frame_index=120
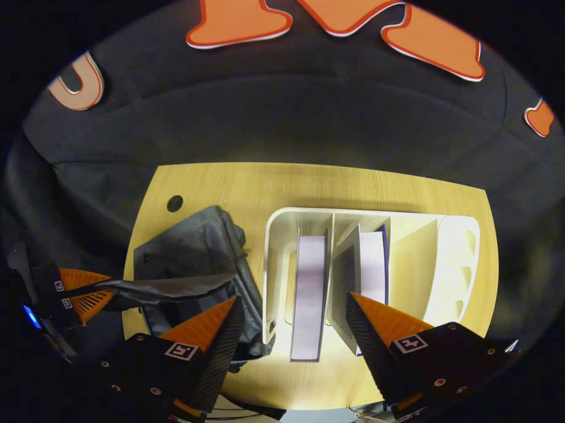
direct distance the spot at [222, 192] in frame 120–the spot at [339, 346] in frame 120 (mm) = 523
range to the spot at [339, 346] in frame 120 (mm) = 322
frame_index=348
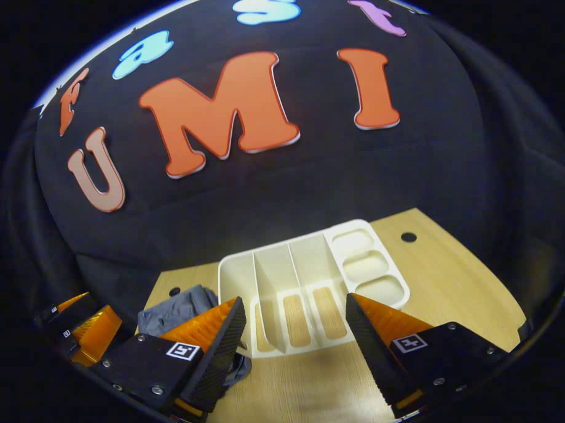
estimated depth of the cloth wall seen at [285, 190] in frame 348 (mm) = 523
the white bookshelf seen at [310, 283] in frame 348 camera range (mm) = 465
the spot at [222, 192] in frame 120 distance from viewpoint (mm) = 516
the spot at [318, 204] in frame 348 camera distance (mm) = 564
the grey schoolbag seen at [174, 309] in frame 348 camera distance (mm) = 438
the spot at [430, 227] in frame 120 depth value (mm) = 249
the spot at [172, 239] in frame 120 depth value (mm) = 423
